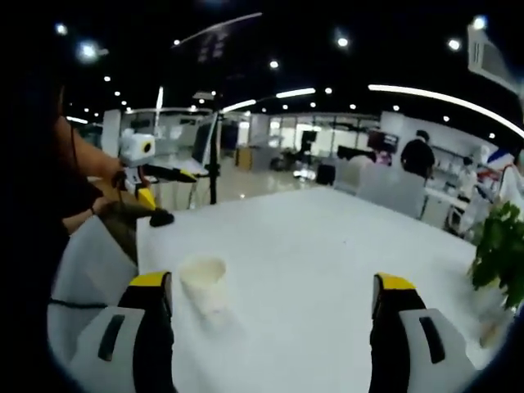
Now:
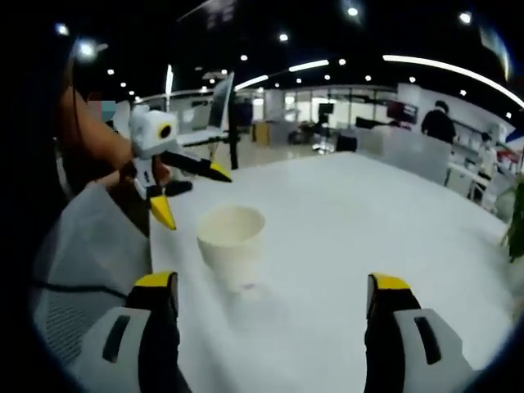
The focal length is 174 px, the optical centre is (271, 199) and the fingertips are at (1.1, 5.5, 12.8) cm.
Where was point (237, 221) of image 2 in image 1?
[210, 265]
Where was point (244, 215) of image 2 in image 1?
[215, 265]
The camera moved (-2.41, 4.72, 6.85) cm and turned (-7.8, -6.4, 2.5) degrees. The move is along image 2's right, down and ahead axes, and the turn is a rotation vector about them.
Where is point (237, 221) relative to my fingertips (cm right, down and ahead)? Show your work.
In image 1: (210, 265)
Lens distortion: too large to triangulate
Depth ~ 18.4 cm
Right of the camera = (x - centre x) * depth / focal length = (237 - 271) * 18.4 / 174 = -3.6 cm
Down from the camera = (y - centre y) * depth / focal length = (221 - 199) * 18.4 / 174 = 2.3 cm
From the fingertips = (right, down, depth) - fingertips = (-3.6, 2.3, 18.4) - (1.1, 5.5, 12.8) = (-4.7, -3.2, 5.6) cm
Would closing now pinch that exact spot? no
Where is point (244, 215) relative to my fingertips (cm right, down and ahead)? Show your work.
In image 1: (215, 265)
Lens distortion: too large to triangulate
Depth ~ 18.3 cm
Right of the camera = (x - centre x) * depth / focal length = (244 - 271) * 18.3 / 174 = -2.8 cm
Down from the camera = (y - centre y) * depth / focal length = (215 - 199) * 18.3 / 174 = 1.7 cm
From the fingertips = (right, down, depth) - fingertips = (-2.8, 1.7, 18.3) - (1.1, 5.5, 12.8) = (-3.9, -3.8, 5.5) cm
Would closing now pinch that exact spot? no
